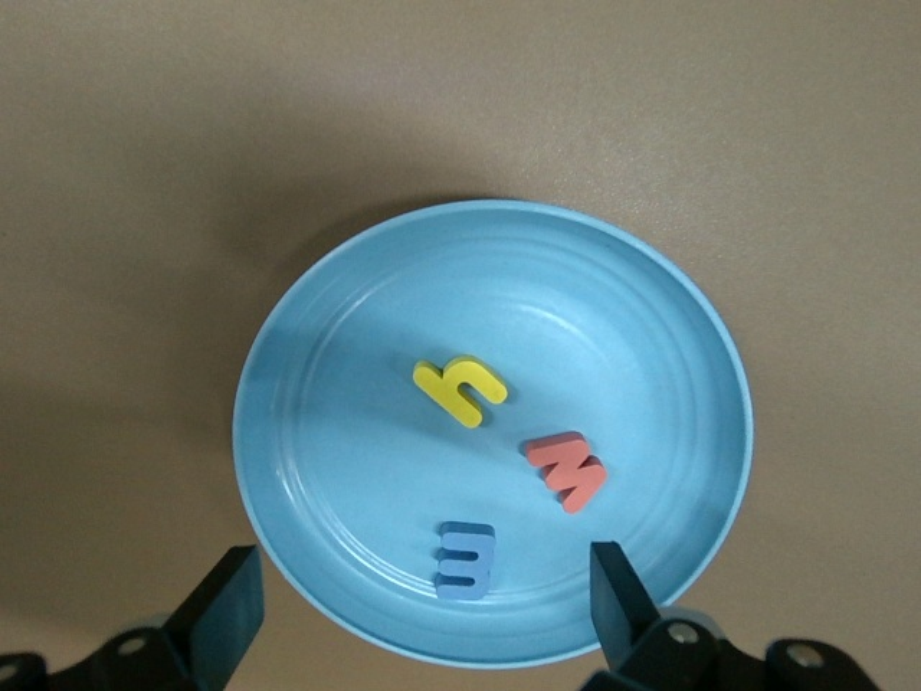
The red letter seen at (566, 470): how wide in centimetres? No need to be exact. Just the number.
2
Estimate the camera's range to the plate seen at (344, 287). Use centimetres. No need to be exact. Just the number.
20
Straight-line distance, the blue letter seen at (466, 559) to the plate seen at (344, 287) in centimetres? No need to be exact. Just the number.
13
